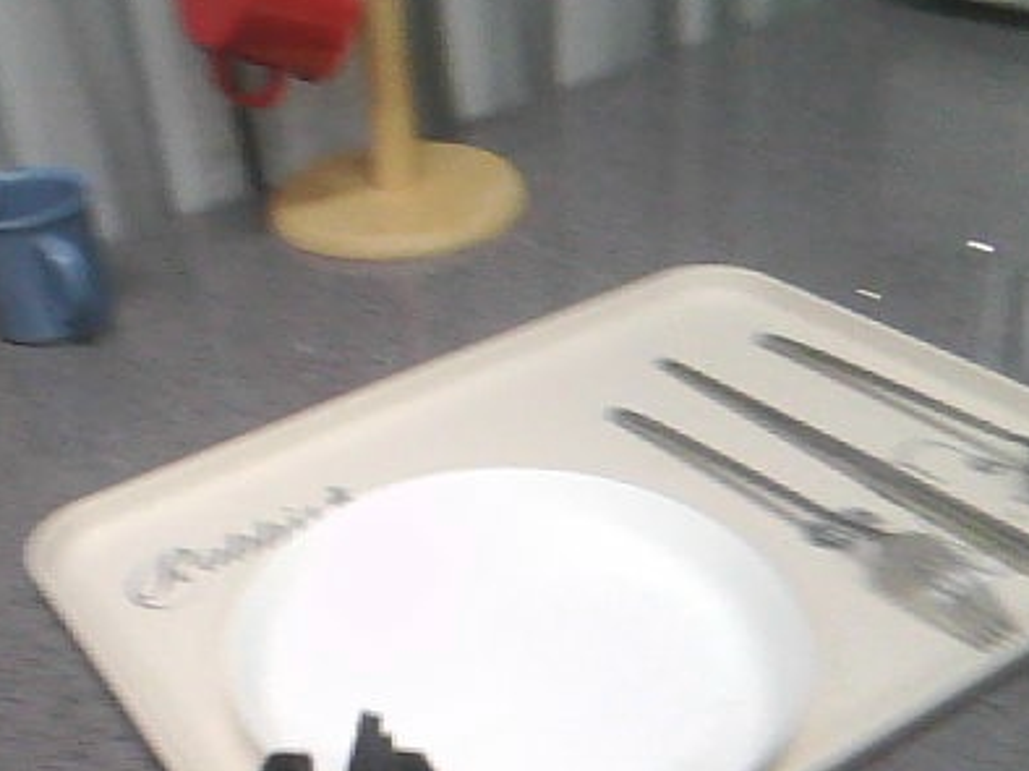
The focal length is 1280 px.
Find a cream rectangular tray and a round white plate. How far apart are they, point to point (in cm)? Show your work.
Cream rectangular tray: at (144, 563), depth ≈ 49.5 cm
Round white plate: at (586, 649), depth ≈ 42.3 cm
Gap in the image plane ≈ 16.0 cm
Depth gap = 49.5 − 42.3 = 7.2 cm
Straight-line distance = √(gap in the image plane² + depth gap²) = √(16.0² + 7.2²) = 17.5 cm
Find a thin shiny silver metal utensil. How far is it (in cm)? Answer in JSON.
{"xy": [915, 568], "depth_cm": 44.4}
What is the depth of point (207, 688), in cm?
43.4
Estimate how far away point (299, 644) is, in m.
0.44
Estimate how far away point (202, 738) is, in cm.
41.5
